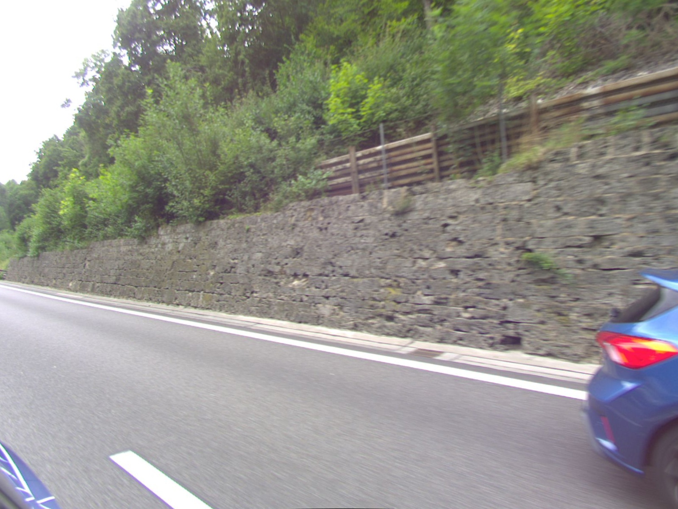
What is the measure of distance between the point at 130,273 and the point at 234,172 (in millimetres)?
6741

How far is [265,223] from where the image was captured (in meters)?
10.8

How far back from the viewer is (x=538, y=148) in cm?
660

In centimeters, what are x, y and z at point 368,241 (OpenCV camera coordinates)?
(58, -26, 837)

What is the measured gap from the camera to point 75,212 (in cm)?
2091

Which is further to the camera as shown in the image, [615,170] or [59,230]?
[59,230]

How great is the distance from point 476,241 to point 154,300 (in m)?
11.2

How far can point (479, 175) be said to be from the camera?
23.9 feet

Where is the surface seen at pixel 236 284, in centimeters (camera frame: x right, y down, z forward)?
(-268, 76, 1111)

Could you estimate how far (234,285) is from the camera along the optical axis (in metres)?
11.1

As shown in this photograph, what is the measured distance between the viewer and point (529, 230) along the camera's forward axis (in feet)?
20.8

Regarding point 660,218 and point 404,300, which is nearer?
point 660,218

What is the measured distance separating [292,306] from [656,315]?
25.2 ft

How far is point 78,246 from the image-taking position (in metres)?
21.1

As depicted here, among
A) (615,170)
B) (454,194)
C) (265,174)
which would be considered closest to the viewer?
(615,170)

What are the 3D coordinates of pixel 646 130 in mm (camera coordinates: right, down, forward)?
(4117, -1614, 5578)

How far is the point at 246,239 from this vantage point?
11239 mm

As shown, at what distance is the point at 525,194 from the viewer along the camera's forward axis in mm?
6497

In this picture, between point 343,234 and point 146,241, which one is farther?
point 146,241

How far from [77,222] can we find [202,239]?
484 inches

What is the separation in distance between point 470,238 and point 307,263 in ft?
12.4

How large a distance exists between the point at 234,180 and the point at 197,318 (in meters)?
4.04

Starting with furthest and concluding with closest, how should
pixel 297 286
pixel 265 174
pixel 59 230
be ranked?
pixel 59 230, pixel 265 174, pixel 297 286
